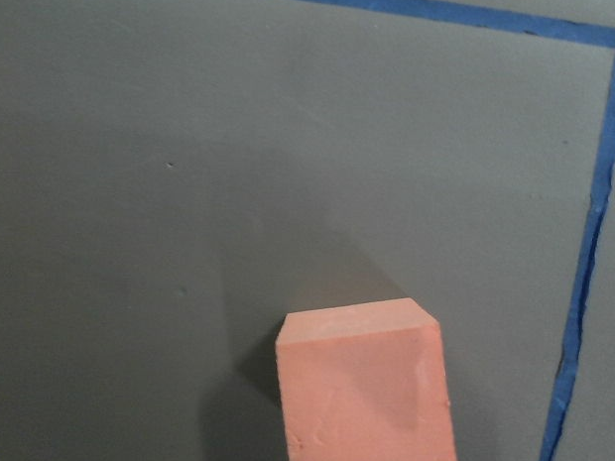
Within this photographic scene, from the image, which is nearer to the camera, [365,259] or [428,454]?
[428,454]

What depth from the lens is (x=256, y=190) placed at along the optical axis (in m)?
0.23

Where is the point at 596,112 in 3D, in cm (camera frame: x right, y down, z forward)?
(14.0, -5.7, 22.3)

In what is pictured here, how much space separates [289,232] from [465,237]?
8.7 centimetres

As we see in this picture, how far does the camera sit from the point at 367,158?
228 mm

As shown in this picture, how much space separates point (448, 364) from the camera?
227 mm

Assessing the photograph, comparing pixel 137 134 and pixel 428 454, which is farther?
pixel 137 134

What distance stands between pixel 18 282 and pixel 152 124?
0.351 ft

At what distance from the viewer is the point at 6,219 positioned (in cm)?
23.6

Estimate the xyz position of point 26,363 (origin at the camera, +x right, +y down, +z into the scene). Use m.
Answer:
(-0.145, 0.069, 0.237)

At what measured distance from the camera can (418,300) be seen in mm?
227

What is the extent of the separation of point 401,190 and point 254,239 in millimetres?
77

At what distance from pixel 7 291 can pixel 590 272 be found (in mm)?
293

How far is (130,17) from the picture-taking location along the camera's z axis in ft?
0.76

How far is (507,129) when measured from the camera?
0.23 metres

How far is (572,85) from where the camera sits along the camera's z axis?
224mm

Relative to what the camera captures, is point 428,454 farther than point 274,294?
No

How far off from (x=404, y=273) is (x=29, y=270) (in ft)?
0.63

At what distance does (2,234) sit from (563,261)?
282 mm

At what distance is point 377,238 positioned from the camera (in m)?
0.23

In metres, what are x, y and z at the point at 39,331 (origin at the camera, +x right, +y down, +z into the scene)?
(-0.138, 0.052, 0.236)
